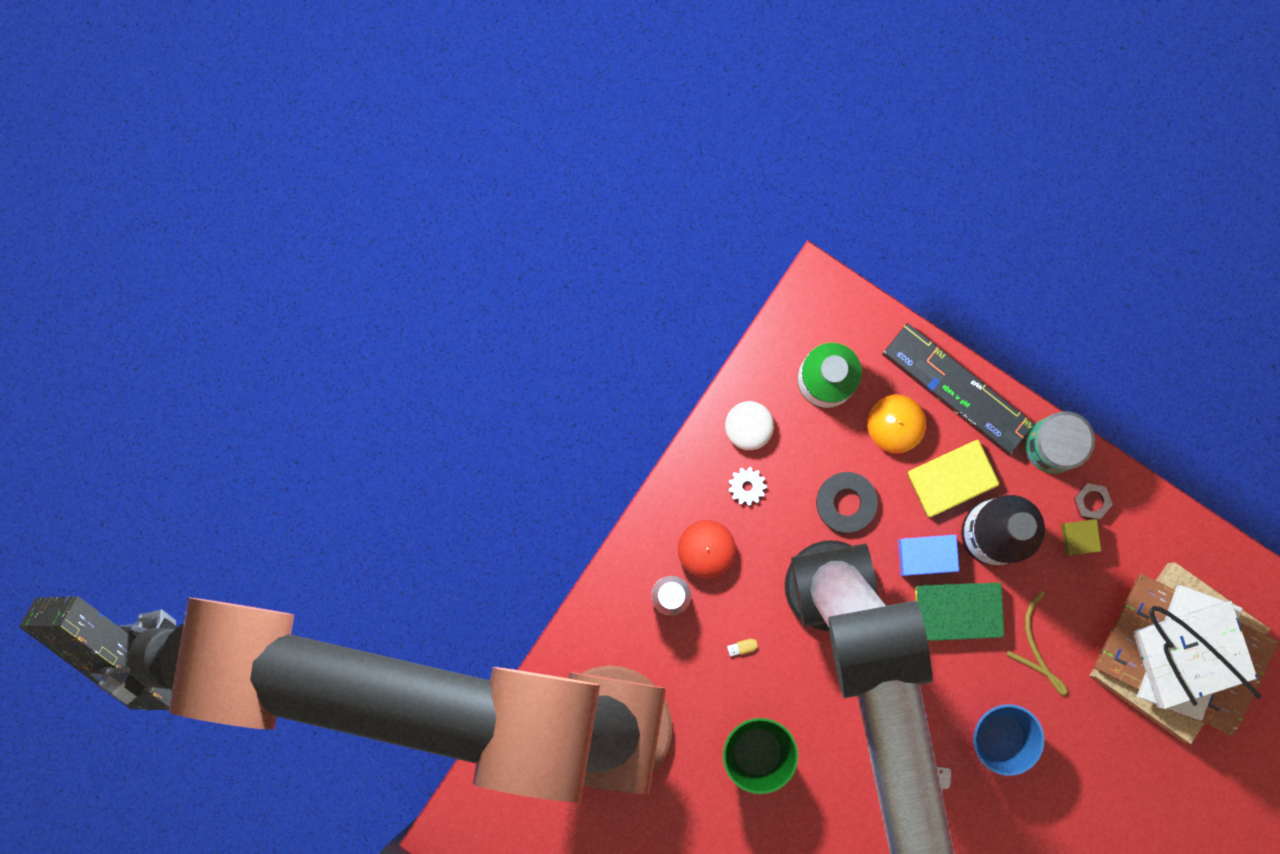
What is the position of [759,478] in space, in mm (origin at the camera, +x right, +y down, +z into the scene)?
(140, 60, 3863)

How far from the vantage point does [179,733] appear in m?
4.519

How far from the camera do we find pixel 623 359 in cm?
454.7

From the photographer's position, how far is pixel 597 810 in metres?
3.855

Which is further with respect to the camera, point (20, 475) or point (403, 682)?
point (20, 475)

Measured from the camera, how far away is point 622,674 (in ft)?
12.562

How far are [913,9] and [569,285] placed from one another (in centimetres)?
61.1

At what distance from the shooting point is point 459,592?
14.860ft

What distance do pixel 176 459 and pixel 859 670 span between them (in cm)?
161.7

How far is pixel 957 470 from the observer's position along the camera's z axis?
151.65 inches

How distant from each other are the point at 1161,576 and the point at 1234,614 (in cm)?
16.0

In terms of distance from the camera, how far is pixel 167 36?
15.004ft

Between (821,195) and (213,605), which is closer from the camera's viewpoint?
(213,605)

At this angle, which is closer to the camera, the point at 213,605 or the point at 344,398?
the point at 213,605

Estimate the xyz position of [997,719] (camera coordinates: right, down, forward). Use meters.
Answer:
(0.417, 0.341, 3.856)

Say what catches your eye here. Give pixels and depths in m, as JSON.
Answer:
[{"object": "box", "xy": [958, 389], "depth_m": 3.843}]

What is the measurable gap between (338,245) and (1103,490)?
123.0cm

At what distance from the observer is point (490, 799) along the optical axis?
3856 mm
